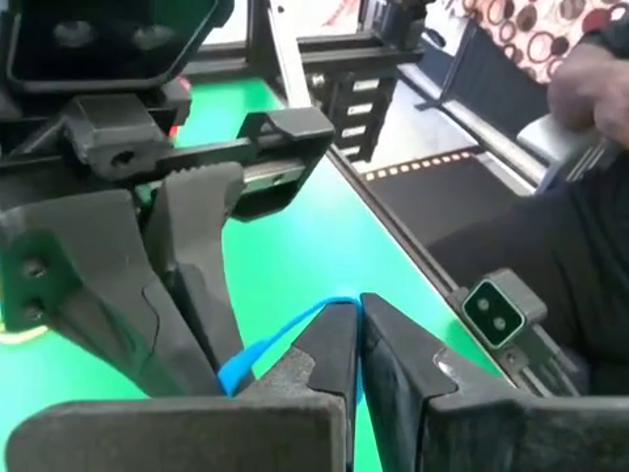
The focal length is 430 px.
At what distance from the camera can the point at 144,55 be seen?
12.1 cm

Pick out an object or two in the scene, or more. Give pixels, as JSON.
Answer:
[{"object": "blue band", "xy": [239, 367]}]

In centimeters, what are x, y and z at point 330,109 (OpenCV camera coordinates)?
(2.5, -19.5, 65.6)

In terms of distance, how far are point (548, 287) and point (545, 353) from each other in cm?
44.7

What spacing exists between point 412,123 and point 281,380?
7.728 ft

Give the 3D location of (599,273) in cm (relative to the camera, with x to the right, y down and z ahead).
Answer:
(45.3, 5.9, 66.6)

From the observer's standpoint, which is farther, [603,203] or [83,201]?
[603,203]

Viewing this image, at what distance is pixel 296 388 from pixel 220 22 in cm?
10.6

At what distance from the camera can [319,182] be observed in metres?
0.436

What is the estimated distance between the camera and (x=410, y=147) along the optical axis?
2.109 metres

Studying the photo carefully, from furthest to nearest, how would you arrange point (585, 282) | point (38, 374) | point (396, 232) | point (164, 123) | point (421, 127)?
point (421, 127) → point (585, 282) → point (396, 232) → point (38, 374) → point (164, 123)

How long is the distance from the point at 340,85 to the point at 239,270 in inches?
15.58

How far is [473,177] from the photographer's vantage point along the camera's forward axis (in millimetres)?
2023

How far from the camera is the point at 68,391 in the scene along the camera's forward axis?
0.852 feet

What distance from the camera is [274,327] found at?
0.315 m

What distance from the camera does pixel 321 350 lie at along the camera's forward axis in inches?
2.86

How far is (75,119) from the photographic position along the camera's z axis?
0.377ft
